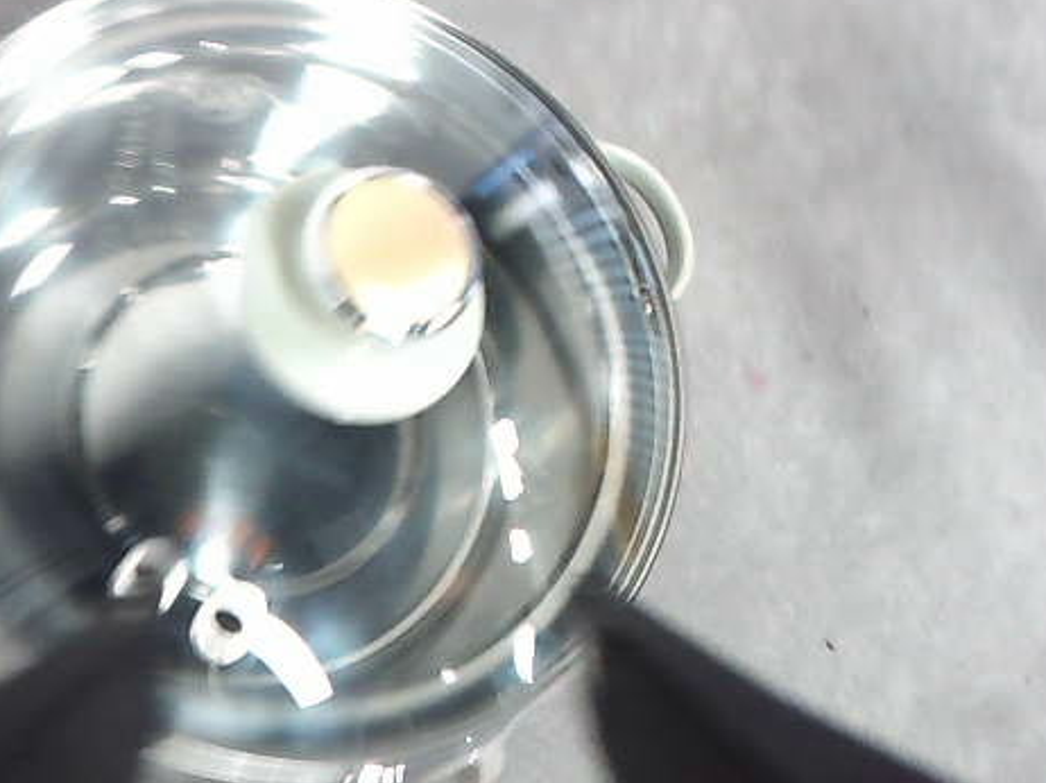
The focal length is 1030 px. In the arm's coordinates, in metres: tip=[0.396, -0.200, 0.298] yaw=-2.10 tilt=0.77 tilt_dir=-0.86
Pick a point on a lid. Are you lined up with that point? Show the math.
Lid: pixel (268, 360)
Spot straight below the gripper: (196, 708)
Error right in the image ≈ 0.008 m
Error up in the image ≈ 0.085 m
Image right, in the arm's axes = (cos(yaw), sin(yaw)) = (cos(-2.10), sin(-2.10)) = (-0.505, -0.863)
Image up, in the arm's axes = (-sin(yaw), cos(yaw)) = (0.863, -0.505)
Move = error right · image right + error up · image up = 0.008 · (-0.505, -0.863) + 0.085 · (0.863, -0.505) = (0.069, -0.050) m
New position = tip + move = (0.396, -0.200) + (0.069, -0.050) = (0.465, -0.250) m
Length of the move = √(0.069² + (-0.050)²) = 0.085 m
Lined up (within 0.02 m)? 0.085 ≥ 0.02, so no
